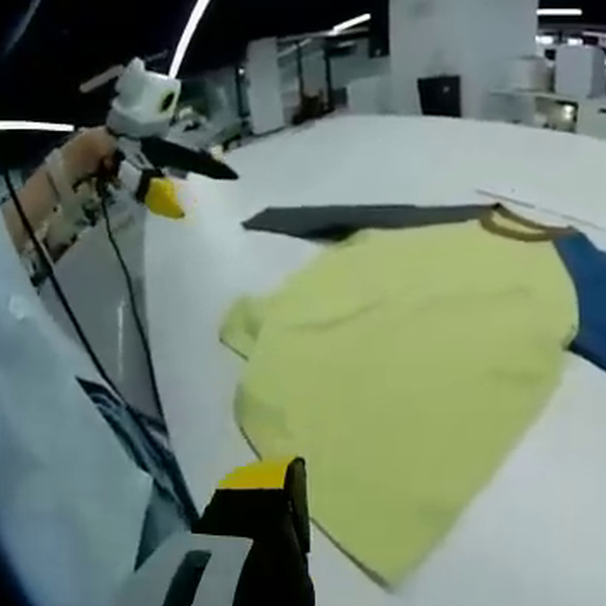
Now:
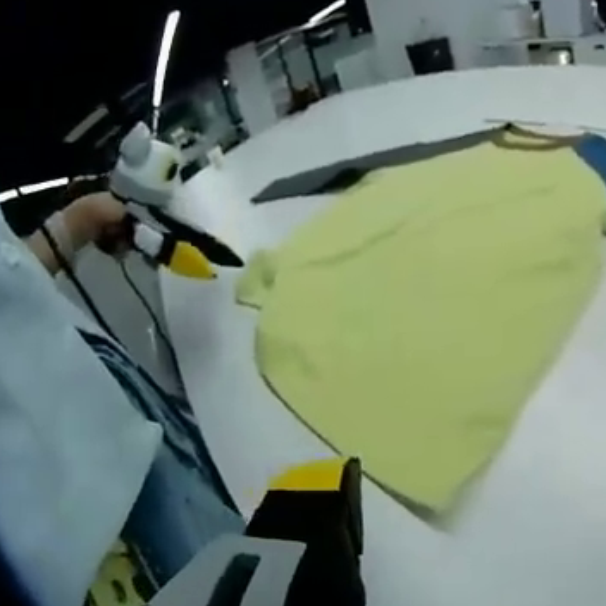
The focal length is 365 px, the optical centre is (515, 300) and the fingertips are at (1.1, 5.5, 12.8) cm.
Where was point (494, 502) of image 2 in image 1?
[438, 578]
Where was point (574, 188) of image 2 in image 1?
[546, 292]
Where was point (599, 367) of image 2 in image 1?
[545, 475]
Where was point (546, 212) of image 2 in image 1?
[516, 316]
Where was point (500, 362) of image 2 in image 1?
[456, 461]
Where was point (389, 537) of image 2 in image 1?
[348, 592]
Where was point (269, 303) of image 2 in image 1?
[252, 356]
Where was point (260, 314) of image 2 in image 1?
[244, 365]
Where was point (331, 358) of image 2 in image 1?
[307, 430]
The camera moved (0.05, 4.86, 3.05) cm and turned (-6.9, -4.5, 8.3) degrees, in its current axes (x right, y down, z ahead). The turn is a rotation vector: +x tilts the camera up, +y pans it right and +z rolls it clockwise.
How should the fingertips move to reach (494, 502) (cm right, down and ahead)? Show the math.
Match in image 1: (438, 578)
Lens distortion: too large to triangulate
Depth: about 14.8 cm
Right of the camera: about -1.0 cm
Down from the camera: about 9.2 cm
Offset = (right, down, depth) - fingertips = (-1.0, 9.2, 14.8) - (1.1, 5.5, 12.8) = (-2.1, 3.7, 2.0) cm
Between the fingers? no
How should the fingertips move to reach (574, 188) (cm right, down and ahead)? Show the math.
Match in image 1: (546, 292)
Lens distortion: too large to triangulate
Depth: about 33.6 cm
Right of the camera: about 5.6 cm
Down from the camera: about -10.8 cm
Offset = (right, down, depth) - fingertips = (5.6, -10.8, 33.6) - (1.1, 5.5, 12.8) = (4.5, -16.3, 20.8) cm
Between the fingers? no
